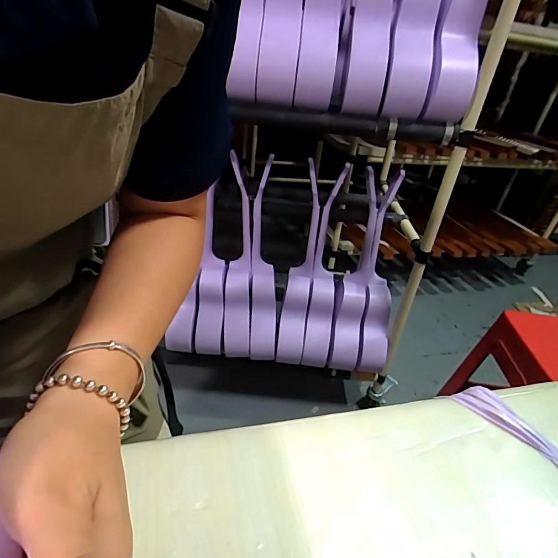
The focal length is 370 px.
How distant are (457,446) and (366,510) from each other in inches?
3.62

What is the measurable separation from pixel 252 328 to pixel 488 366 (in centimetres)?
66.3

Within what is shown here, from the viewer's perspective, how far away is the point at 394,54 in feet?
2.279

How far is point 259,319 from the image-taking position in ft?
3.419

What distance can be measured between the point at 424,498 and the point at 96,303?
25.4cm

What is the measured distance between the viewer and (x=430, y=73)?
0.698m

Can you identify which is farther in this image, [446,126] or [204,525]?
[446,126]

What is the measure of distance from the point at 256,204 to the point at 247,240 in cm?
10.3

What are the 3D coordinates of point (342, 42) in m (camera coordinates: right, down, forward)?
(0.122, -0.457, 0.718)

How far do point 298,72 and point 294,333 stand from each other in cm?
63.9

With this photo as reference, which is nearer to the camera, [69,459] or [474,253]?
[69,459]

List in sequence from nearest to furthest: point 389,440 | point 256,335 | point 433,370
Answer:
1. point 389,440
2. point 256,335
3. point 433,370

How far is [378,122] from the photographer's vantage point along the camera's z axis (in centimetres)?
74.6

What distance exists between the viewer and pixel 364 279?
1042 mm

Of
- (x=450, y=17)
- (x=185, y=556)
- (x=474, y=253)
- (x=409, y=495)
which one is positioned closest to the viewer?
(x=185, y=556)

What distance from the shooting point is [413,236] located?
0.999 metres

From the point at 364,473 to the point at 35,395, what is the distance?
212 millimetres

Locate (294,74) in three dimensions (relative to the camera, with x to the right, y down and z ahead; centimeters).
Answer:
(3.0, -38.3, 69.6)

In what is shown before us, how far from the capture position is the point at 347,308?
3.386ft

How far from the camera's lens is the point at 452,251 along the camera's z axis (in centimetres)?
173.8

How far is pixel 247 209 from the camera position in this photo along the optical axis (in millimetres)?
1044

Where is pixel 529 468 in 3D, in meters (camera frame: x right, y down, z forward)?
(0.186, 0.141, 0.276)

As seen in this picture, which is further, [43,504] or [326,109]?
[326,109]
